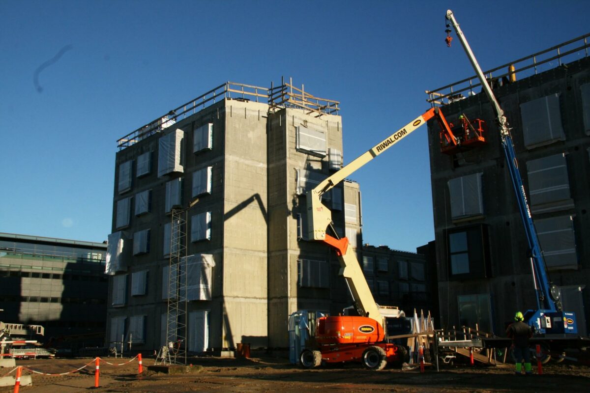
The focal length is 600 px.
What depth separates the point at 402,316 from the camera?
31.9 meters

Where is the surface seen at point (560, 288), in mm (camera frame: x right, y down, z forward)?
(13221, 4562, 29844)

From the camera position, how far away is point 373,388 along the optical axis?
1777 centimetres

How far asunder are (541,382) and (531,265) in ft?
44.9

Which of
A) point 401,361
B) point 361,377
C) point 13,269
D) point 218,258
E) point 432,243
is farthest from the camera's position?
point 13,269

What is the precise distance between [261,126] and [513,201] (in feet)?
65.2

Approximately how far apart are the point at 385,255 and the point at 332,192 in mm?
16077

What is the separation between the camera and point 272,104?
150 ft

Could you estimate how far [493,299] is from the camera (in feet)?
106

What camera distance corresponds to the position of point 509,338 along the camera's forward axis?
21.0 m

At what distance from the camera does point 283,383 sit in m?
20.5

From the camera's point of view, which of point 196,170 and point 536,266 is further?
point 196,170

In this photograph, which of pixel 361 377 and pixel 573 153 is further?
pixel 573 153

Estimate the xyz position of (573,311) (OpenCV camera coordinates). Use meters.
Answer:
(13.48, 5.57, 29.09)

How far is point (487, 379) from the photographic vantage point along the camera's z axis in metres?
19.5

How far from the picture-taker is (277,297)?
41688 mm

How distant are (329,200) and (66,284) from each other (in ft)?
125

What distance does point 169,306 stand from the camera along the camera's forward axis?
4384 centimetres

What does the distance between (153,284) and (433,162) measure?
2395cm

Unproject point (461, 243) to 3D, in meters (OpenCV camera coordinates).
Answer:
(9.38, 2.65, 33.81)

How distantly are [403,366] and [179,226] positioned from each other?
2394 centimetres

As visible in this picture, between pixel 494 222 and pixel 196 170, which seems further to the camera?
pixel 196 170

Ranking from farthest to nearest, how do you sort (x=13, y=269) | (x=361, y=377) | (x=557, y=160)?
(x=13, y=269)
(x=557, y=160)
(x=361, y=377)
